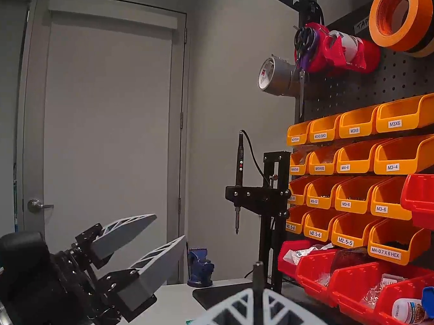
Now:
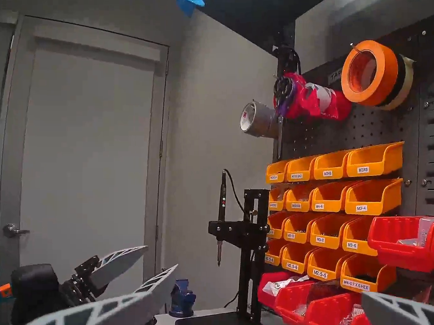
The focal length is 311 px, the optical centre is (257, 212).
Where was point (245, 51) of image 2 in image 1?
[265, 11]
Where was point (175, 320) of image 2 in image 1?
[192, 290]
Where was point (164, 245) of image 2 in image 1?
[187, 217]
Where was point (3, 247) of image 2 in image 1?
[28, 222]
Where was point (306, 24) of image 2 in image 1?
out of view
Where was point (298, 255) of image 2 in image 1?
[321, 222]
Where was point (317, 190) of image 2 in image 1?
[343, 150]
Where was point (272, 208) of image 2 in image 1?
[294, 172]
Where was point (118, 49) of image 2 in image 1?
[135, 18]
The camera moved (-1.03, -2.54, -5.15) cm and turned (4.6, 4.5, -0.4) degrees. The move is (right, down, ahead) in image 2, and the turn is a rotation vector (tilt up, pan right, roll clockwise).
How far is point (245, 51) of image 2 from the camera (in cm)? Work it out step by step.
Same point in image 1: (265, 11)
Lens distortion: too large to triangulate
Depth by eye ≈ 142.6 cm
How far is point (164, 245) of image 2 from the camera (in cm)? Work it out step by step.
Same point in image 1: (187, 217)
Lens distortion: small
Without the rotation = (187, 217) rotated by (-4.6, -4.5, 0.4) degrees = (160, 242)
Parallax in x = 160 − 164 = -4 px, too small to triangulate
Depth by eye ≈ 233.4 cm
